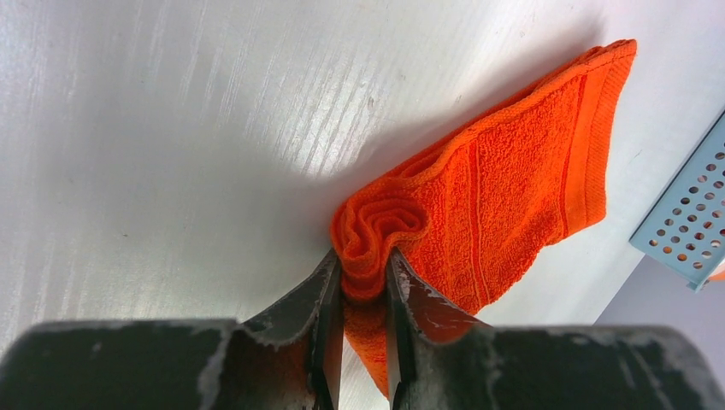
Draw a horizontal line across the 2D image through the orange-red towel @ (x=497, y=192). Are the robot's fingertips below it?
yes
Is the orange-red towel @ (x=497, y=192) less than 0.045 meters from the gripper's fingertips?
no
